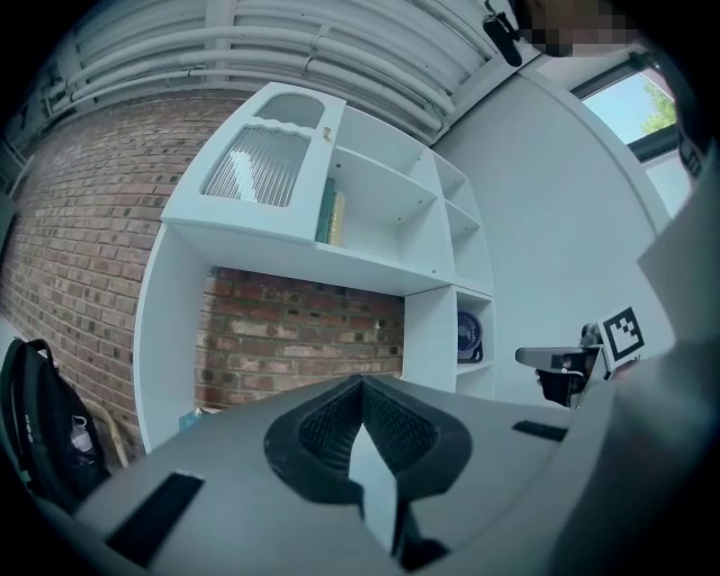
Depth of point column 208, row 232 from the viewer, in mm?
Roughly 253 millimeters.
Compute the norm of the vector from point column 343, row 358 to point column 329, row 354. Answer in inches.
Roughly 2.4 inches.
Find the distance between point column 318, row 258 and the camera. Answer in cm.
Roughly 36.7 centimeters.
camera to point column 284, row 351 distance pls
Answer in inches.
Roughly 21.3 inches.
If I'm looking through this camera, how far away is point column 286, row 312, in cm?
Roughly 57.0 centimeters.
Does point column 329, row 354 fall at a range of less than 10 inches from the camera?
No.
